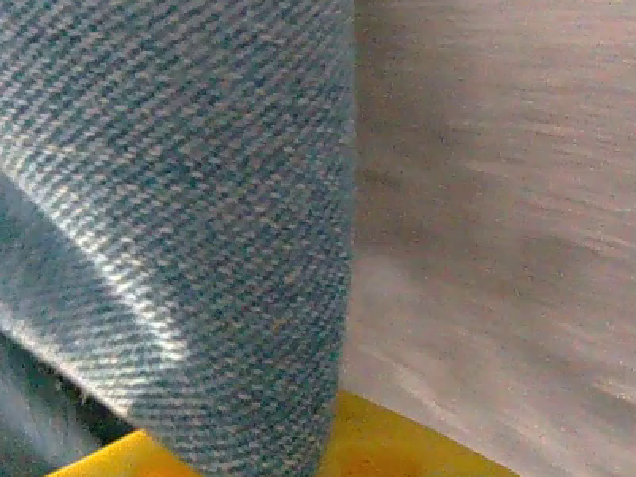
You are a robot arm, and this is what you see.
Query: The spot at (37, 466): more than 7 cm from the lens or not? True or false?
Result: True.
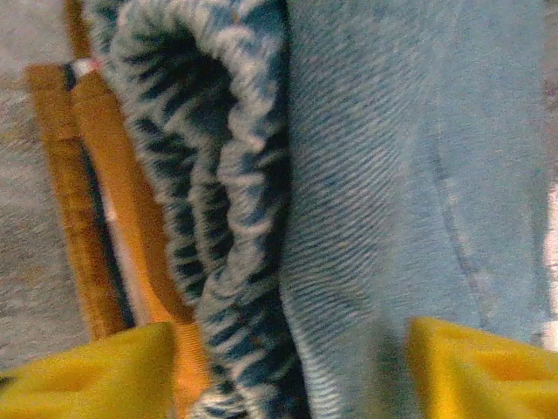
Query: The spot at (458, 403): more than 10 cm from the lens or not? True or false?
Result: False.
